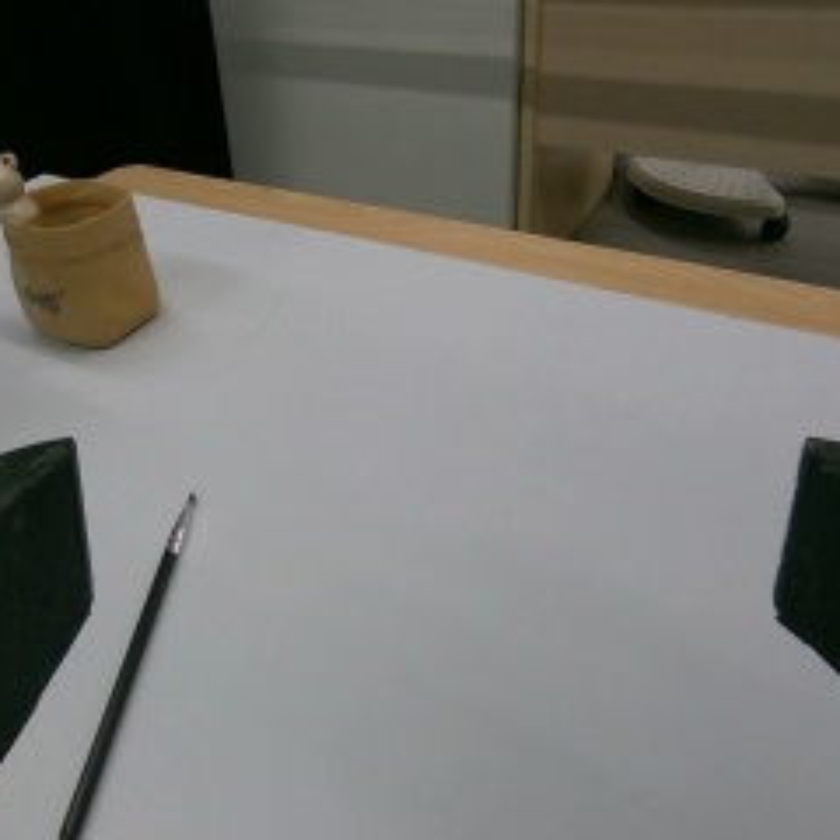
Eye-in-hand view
the small tan cup located at (78, 253) width, estimated (cm) = 7.6
the small tan cup located at (78, 253) camera depth (cm) = 41.2
